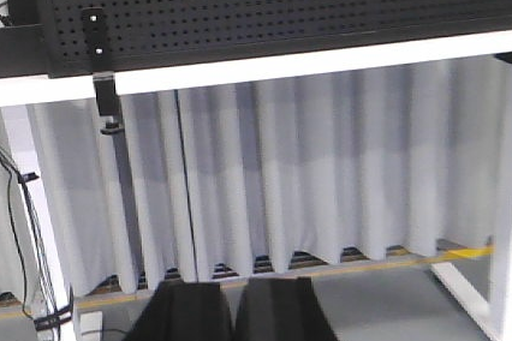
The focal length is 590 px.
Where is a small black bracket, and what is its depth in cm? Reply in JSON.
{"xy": [93, 16], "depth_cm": 83.8}
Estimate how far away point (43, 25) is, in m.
0.834
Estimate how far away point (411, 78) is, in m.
1.693
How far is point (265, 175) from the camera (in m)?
1.717
